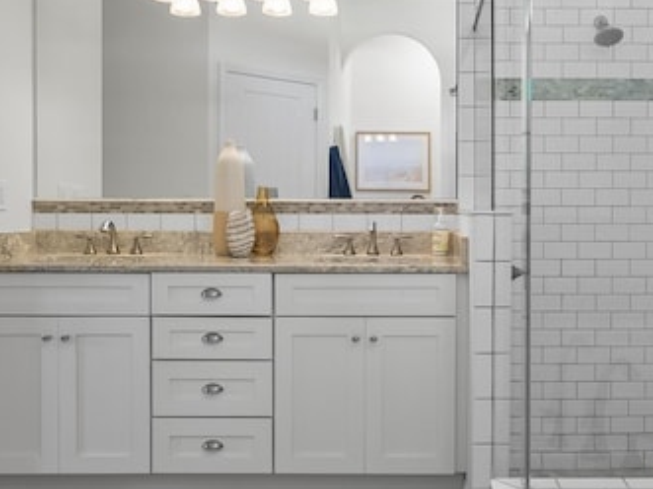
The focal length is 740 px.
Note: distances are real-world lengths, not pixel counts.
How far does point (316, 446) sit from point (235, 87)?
1515mm

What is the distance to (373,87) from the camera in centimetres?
310

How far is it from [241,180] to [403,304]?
0.90m

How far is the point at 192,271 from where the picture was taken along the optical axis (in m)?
2.72

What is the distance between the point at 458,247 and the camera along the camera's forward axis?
2.83 meters

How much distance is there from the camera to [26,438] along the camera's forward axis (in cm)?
280

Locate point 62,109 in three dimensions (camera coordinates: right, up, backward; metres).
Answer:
(-1.10, 0.58, -3.29)

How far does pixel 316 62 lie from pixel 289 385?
1352mm

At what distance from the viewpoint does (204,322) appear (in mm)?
2732

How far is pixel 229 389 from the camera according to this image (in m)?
2.72

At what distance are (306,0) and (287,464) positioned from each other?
1.87 meters

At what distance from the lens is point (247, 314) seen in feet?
8.91

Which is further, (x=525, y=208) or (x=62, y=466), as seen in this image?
(x=62, y=466)

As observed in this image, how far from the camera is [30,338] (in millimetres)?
2804

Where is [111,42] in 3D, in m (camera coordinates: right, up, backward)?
(-0.90, 0.86, -3.26)

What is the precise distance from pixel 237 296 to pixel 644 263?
149cm

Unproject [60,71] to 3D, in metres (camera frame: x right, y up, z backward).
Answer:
(-1.11, 0.73, -3.29)

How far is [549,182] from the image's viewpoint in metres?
1.72

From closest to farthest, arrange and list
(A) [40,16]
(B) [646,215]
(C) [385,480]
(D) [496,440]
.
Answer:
1. (B) [646,215]
2. (D) [496,440]
3. (C) [385,480]
4. (A) [40,16]

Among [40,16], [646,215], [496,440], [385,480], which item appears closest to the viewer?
[646,215]

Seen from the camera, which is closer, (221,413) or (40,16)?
(221,413)

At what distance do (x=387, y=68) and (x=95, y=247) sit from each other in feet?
4.72

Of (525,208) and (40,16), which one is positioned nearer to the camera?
(525,208)
